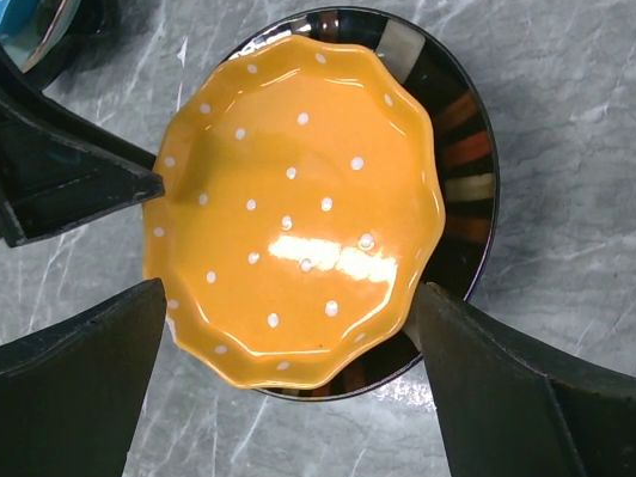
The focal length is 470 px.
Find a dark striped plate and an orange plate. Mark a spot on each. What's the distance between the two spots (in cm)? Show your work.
Dark striped plate: pixel (421, 63), depth ≈ 23.8 cm
Orange plate: pixel (297, 224), depth ≈ 26.4 cm
Offset in the image plane ≈ 10.3 cm
Depth offset = 26.4 - 23.8 = 2.6 cm
Straight-line distance = √(offset in the image plane² + depth offset²) = √(10.3² + 2.6²) = 10.6 cm
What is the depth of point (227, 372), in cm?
25.9
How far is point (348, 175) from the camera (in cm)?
25.1
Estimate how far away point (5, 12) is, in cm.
36.1
